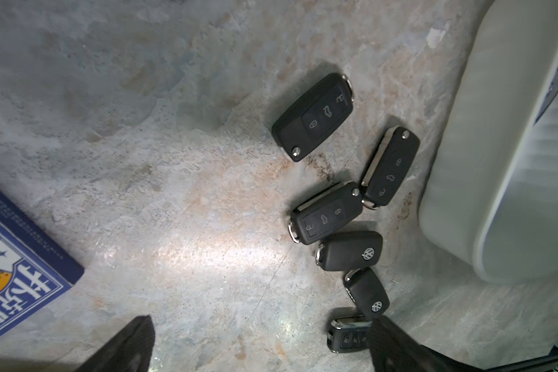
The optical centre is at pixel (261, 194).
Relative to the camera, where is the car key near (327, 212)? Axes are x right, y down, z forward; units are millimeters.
(56, 10, 181)

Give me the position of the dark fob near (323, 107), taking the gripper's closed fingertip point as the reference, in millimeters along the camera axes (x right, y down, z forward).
(45, -111, 60)

